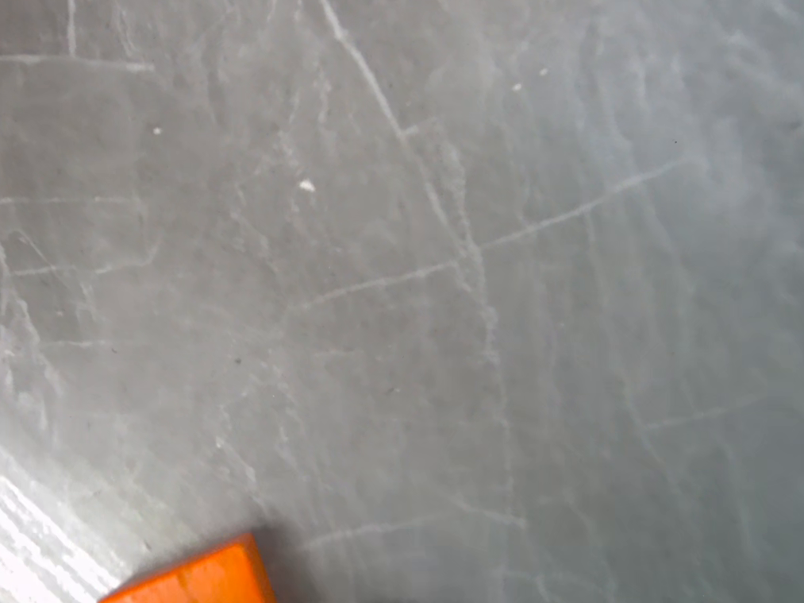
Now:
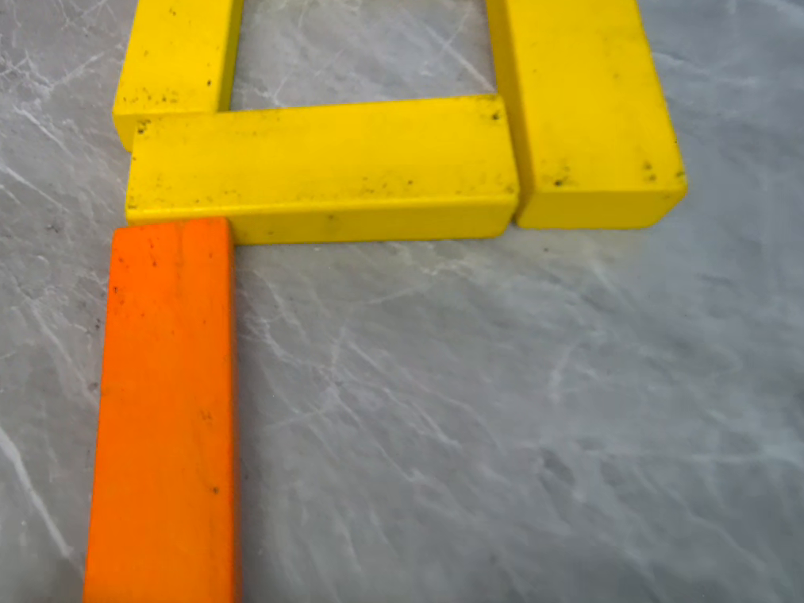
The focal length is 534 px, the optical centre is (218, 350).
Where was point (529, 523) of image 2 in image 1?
out of view
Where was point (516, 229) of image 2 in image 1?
out of view
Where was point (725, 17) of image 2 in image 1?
out of view
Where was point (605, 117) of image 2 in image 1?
out of view
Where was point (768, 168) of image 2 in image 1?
out of view
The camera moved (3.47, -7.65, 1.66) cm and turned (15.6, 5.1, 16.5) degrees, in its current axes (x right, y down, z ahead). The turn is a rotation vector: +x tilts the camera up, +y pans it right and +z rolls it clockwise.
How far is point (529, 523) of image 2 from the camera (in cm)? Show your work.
Same point in image 1: out of view, so can't triangulate
Depth ~ 10.6 cm
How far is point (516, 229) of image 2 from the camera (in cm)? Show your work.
Same point in image 1: out of view, so can't triangulate
Depth ~ 13.0 cm
